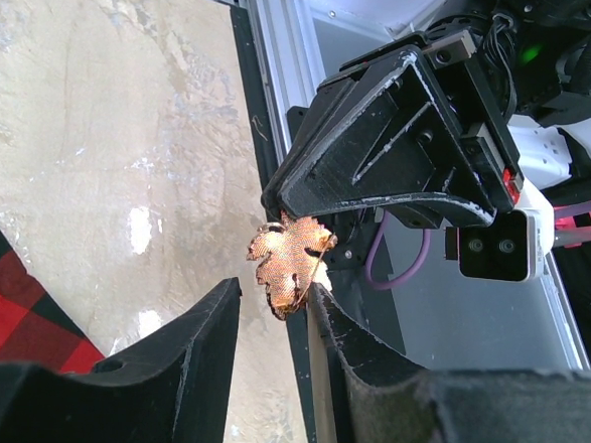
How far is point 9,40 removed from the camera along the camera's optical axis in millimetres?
322

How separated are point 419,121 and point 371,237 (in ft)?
1.034

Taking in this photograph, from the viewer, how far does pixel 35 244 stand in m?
0.289

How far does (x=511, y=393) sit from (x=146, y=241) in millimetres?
338

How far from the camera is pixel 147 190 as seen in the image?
35.1 cm

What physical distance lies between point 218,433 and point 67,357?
216 mm

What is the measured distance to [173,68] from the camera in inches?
15.97

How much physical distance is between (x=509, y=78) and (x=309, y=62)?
352mm

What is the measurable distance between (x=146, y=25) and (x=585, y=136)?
17.33 inches

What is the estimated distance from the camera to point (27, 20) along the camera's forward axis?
335 mm

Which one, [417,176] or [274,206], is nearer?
[274,206]

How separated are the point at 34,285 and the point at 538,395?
0.316 metres

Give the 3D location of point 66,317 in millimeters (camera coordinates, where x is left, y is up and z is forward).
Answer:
(164, -69, 278)

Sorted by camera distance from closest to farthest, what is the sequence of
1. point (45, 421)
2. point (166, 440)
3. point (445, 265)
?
1. point (45, 421)
2. point (166, 440)
3. point (445, 265)

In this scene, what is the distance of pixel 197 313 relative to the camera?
0.105m

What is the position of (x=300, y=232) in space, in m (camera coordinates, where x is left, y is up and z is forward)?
(-0.002, -0.004, 0.143)

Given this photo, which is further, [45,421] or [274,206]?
[274,206]

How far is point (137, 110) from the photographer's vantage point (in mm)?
368

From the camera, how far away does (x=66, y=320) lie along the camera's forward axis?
27.6 cm

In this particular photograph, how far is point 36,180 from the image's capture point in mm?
302

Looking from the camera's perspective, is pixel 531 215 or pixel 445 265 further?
pixel 445 265

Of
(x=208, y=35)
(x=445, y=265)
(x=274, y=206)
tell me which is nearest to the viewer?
(x=274, y=206)

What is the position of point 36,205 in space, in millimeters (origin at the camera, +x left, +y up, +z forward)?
(199, 12, 297)
